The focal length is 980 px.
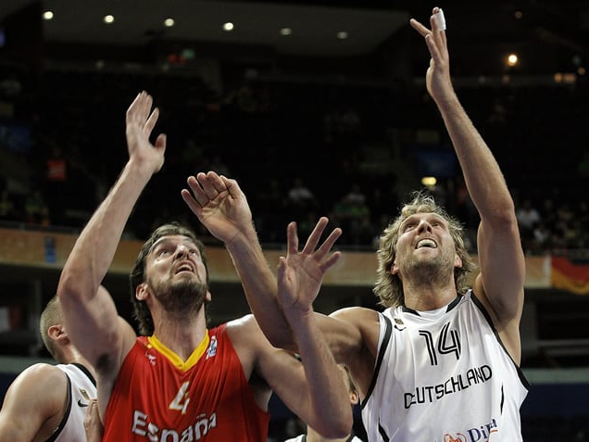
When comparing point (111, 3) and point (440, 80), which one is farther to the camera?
point (111, 3)

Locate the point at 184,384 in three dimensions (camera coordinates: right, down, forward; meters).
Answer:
(-0.51, 0.76, 4.56)

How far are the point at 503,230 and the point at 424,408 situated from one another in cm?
94

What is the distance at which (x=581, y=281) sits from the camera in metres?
21.1

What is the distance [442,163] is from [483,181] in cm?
2189

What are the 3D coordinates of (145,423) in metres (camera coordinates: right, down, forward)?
(-0.67, 0.91, 4.42)

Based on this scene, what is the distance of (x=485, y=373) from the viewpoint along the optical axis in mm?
4687

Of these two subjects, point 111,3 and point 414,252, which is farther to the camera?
point 111,3

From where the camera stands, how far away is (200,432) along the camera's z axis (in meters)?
4.43

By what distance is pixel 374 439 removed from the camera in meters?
4.79

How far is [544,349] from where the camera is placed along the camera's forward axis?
2279cm

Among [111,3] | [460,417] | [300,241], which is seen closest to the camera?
[460,417]

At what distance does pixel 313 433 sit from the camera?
20.4ft

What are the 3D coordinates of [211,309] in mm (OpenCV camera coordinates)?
(-1866, 2001, 22087)

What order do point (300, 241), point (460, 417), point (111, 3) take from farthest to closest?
point (111, 3) → point (300, 241) → point (460, 417)

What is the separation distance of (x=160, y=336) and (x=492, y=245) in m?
1.69

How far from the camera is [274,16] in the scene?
90.1 feet

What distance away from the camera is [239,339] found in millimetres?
4788

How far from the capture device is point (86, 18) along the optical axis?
26.7 meters

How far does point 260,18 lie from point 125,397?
23.9 metres

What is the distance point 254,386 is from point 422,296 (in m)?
1.04

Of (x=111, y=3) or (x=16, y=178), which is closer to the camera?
(x=16, y=178)

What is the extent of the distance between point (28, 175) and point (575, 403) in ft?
41.8
